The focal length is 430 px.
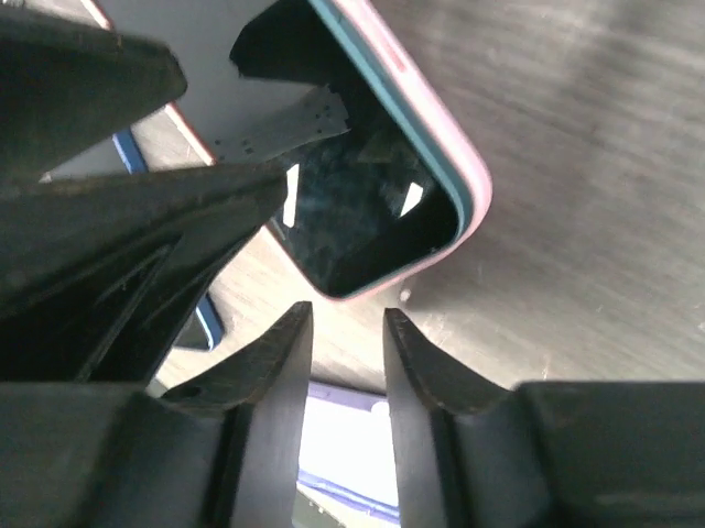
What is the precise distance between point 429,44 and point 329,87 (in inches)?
1.09

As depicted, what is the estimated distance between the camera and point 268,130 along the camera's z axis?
0.433ft

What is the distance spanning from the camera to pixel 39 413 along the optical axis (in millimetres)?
33

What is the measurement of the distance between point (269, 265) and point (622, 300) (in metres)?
0.13

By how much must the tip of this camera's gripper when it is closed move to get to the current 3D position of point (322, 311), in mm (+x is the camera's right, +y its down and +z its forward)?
(-10, 2, 27)

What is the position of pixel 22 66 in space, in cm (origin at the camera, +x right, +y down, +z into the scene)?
(-6.7, -4.0, 8.6)

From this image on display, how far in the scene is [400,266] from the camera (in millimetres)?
128

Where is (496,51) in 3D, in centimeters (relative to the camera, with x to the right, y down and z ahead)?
(3.3, -5.0, 10.0)

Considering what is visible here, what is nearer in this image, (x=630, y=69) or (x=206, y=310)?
(x=630, y=69)

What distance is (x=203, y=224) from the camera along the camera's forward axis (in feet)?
0.28

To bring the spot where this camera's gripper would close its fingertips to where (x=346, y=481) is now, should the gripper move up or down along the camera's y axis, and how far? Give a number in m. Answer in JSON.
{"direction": "down", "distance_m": 0.096}

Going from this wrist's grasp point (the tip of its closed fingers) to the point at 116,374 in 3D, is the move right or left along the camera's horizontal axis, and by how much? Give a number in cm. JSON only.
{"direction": "left", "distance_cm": 4.9}

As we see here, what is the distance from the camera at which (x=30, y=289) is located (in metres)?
0.06

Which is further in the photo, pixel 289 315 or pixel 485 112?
pixel 289 315

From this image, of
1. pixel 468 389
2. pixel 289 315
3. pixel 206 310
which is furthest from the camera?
pixel 206 310

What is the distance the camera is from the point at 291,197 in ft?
0.46

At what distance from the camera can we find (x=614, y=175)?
0.10 metres

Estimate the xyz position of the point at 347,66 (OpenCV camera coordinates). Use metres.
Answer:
(-0.002, -0.050, 0.110)

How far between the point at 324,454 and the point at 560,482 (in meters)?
0.21

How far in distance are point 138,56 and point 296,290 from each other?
0.10 m

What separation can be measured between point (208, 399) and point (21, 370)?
0.03 m

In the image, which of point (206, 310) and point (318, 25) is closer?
point (318, 25)

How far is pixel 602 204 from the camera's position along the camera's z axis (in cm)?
10.4

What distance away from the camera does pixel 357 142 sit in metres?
0.12

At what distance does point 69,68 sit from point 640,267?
0.14m

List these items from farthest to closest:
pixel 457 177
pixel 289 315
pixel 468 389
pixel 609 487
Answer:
pixel 289 315, pixel 457 177, pixel 468 389, pixel 609 487

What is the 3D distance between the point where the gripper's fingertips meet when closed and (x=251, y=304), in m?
0.07
